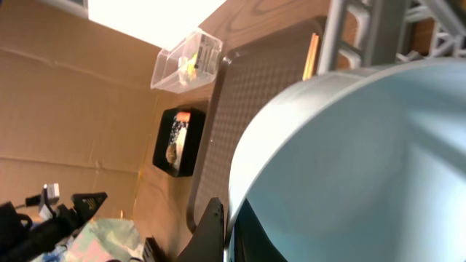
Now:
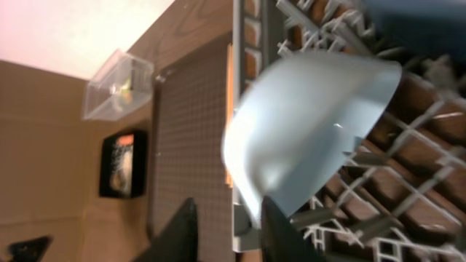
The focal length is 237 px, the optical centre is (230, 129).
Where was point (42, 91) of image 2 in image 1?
[121, 53]
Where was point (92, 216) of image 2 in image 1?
[146, 177]
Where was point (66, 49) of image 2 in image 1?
[145, 16]
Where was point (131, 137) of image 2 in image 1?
[188, 115]
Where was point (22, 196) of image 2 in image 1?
[94, 145]
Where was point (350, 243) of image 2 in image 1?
out of view
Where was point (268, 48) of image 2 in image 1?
[372, 51]
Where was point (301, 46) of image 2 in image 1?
[424, 53]
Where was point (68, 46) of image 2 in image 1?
[147, 13]
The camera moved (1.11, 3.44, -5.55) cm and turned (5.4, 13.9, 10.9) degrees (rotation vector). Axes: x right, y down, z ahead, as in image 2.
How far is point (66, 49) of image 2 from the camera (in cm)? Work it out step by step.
In image 1: (145, 16)
Lens distortion: small
Without the rotation = (145, 16) rotated by (-5.4, -13.9, -10.9) degrees = (57, 54)
Shift in x = 57 - 66 = -9 px, too small to triangulate
Depth ≈ 83.7 cm
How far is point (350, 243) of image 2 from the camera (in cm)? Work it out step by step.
In image 1: out of view, so can't triangulate
Depth ≈ 23.6 cm
